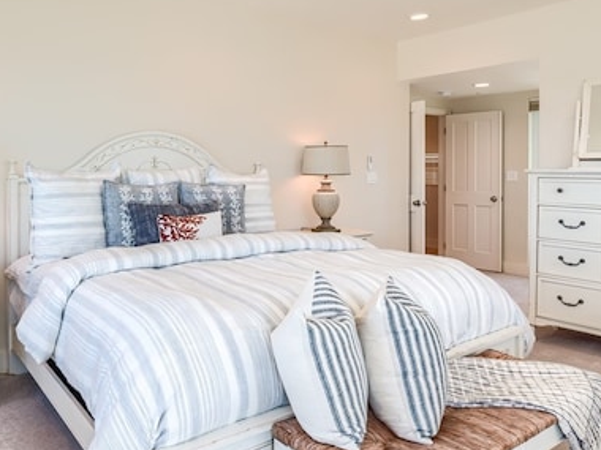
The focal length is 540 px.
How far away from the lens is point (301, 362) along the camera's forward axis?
5.23 ft

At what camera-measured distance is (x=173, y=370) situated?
1.61m

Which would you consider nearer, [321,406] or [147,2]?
[321,406]

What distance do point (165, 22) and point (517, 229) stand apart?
479 cm

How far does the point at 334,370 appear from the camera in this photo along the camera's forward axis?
160 centimetres

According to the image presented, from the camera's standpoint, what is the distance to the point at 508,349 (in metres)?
2.71

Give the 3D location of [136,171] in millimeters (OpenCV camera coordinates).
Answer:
(-1049, -343, 3323)

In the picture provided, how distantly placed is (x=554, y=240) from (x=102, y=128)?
10.6 feet

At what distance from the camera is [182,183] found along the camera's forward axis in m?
3.37

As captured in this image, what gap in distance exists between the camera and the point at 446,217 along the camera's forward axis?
7.33m

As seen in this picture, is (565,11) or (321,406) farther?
(565,11)

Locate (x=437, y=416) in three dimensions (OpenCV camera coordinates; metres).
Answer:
(0.39, 0.56, 1.70)

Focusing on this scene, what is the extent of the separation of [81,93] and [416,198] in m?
3.43

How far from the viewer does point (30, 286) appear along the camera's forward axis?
2.62m

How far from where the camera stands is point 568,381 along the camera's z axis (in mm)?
2053

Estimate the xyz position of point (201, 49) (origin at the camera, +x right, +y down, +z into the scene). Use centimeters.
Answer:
(-75, -134, 394)

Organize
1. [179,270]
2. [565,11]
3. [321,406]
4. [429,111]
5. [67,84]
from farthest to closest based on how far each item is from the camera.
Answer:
1. [429,111]
2. [565,11]
3. [67,84]
4. [179,270]
5. [321,406]

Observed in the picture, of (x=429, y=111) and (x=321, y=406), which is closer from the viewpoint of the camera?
(x=321, y=406)

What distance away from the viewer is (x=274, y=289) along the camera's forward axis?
7.03 feet

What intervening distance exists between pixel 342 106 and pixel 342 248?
2.13 m

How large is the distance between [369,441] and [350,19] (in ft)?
12.1

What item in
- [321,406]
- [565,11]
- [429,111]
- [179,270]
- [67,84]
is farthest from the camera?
[429,111]

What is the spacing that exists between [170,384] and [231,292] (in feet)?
1.82
